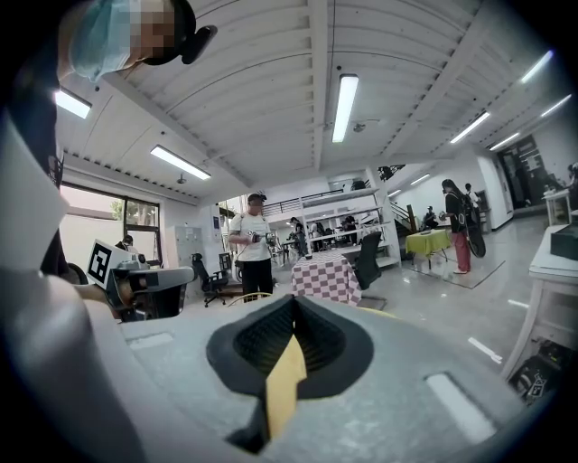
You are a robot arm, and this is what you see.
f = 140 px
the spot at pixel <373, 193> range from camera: 10.5 ft
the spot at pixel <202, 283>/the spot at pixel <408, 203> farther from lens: The spot at pixel <408, 203>
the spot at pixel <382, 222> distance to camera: 10.2 ft
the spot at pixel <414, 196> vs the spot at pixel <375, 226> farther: The spot at pixel <414, 196>
